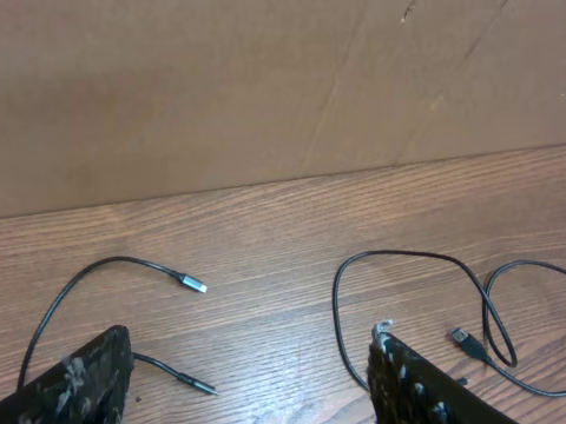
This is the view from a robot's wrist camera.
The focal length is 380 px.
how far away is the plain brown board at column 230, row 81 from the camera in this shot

About 33.9cm.

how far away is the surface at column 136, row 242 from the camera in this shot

About 41.8cm.

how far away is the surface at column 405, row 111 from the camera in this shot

About 45.1cm.

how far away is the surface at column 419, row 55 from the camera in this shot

About 38.2cm.

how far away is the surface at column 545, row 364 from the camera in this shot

About 44.0cm.

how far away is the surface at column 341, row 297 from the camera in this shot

About 43.3cm.

